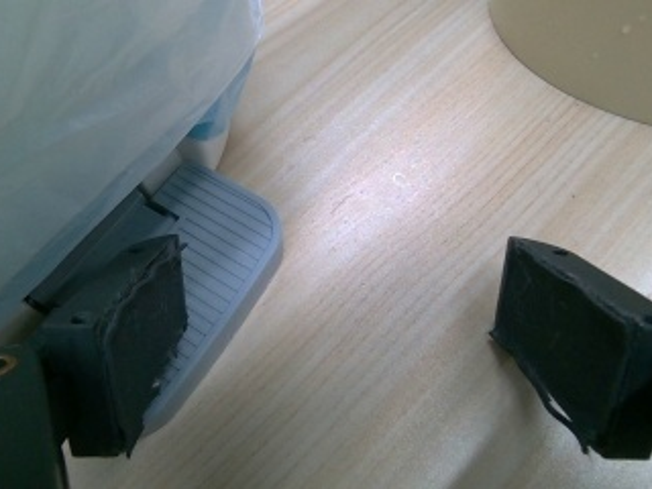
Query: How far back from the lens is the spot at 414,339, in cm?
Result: 11.4 centimetres.
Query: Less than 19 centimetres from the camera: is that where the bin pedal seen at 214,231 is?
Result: Yes.
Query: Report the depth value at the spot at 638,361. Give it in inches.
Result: 2.7 inches.
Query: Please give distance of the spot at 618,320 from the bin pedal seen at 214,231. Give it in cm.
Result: 9.5 centimetres.
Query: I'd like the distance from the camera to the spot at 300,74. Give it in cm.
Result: 16.6 centimetres.
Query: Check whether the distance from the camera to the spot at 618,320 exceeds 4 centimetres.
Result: Yes.
